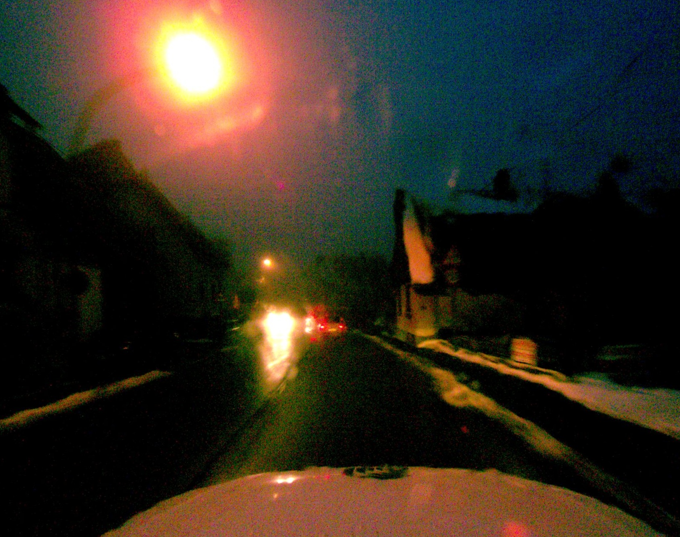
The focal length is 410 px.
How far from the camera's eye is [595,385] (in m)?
6.41

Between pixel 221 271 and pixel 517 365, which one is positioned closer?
pixel 517 365

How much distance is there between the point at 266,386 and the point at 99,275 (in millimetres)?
9413

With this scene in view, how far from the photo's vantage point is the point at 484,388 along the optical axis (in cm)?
684

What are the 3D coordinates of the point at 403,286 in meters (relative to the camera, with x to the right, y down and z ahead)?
(3.18, 0.91, 20.22)

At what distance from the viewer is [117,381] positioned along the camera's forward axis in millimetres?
10205

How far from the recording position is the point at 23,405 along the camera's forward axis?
7.69m

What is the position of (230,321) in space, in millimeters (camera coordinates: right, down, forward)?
(-6213, 3061, 23781)

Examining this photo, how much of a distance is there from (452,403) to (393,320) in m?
19.1

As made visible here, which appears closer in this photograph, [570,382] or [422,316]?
[570,382]

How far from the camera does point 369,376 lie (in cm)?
940

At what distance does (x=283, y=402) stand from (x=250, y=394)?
3.59 ft

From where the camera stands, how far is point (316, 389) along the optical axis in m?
8.08

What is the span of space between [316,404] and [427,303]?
10175mm

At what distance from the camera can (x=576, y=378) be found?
6689mm

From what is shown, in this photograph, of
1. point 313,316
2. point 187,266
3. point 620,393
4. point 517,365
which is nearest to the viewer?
point 620,393

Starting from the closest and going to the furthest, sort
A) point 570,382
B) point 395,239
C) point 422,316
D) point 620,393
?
point 620,393 → point 570,382 → point 422,316 → point 395,239

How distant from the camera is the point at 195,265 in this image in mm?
24583

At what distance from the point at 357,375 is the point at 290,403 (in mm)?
3077

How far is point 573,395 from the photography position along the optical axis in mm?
6155

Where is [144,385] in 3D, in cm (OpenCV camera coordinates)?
(-464, 277, 987)

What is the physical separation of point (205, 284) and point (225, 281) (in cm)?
110

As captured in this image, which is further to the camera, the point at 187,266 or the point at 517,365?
the point at 187,266
